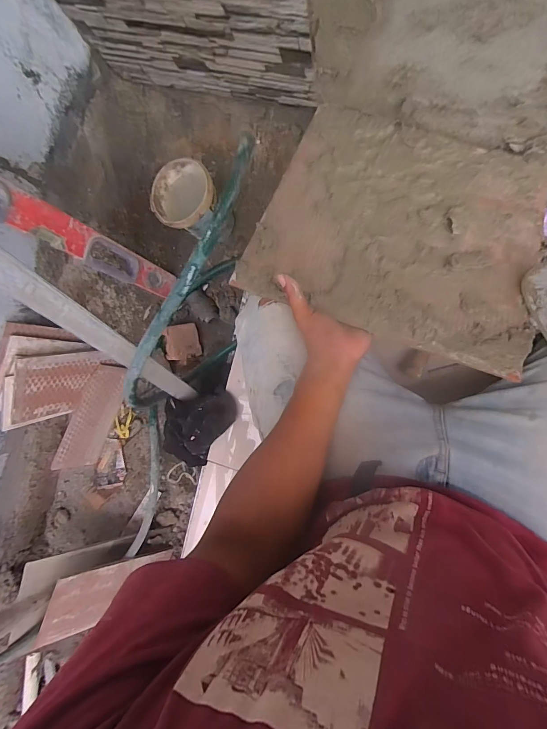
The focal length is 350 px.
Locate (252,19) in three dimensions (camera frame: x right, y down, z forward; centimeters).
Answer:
(-2.7, -46.3, 47.8)

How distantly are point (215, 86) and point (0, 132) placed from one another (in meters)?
0.351

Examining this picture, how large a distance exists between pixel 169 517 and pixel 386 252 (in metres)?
0.744

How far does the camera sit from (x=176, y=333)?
769mm

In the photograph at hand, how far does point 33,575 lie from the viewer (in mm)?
660

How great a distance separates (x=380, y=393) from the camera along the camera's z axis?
1.505ft

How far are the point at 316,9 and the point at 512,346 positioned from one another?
491 millimetres

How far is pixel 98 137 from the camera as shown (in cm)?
69.8

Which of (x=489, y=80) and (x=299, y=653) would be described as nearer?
(x=299, y=653)

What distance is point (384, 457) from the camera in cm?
42.3

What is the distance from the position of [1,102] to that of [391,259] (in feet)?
1.988

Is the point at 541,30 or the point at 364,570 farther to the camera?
the point at 541,30

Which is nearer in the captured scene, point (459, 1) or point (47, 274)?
point (459, 1)

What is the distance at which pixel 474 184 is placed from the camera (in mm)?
539

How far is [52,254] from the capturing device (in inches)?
26.38

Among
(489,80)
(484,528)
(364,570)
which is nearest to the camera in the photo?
(364,570)

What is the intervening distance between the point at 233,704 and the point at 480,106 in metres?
0.728

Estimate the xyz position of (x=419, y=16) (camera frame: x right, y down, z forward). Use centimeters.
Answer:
(17.4, -41.3, 41.7)

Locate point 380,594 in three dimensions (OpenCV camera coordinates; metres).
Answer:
(0.080, 0.171, 0.258)

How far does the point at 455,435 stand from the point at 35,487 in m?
0.845

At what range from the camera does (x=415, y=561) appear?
0.947ft

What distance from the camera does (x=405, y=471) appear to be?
0.413 meters

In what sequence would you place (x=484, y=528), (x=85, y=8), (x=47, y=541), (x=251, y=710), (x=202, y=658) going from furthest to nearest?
(x=47, y=541)
(x=85, y=8)
(x=484, y=528)
(x=202, y=658)
(x=251, y=710)
